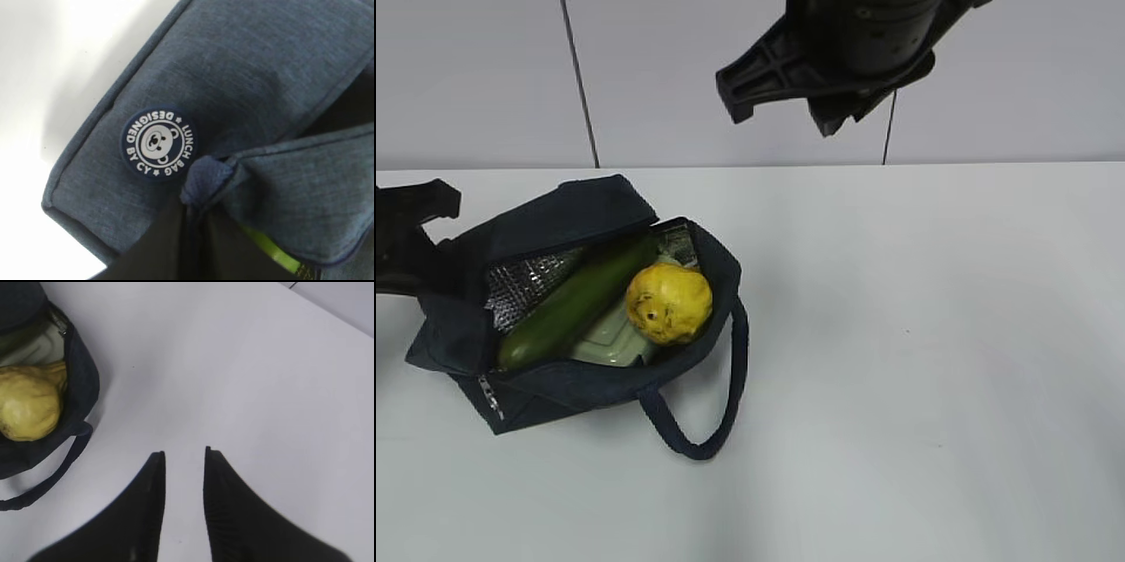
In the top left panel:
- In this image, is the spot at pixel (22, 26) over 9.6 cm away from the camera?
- Yes.
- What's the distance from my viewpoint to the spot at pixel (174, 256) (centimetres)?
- 7 cm.
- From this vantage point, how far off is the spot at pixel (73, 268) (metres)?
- 0.20 m.
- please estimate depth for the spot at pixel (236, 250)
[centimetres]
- 8 cm.
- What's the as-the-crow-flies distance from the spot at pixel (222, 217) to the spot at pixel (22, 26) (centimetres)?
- 19 cm.
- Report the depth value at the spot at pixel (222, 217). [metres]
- 0.10 m.
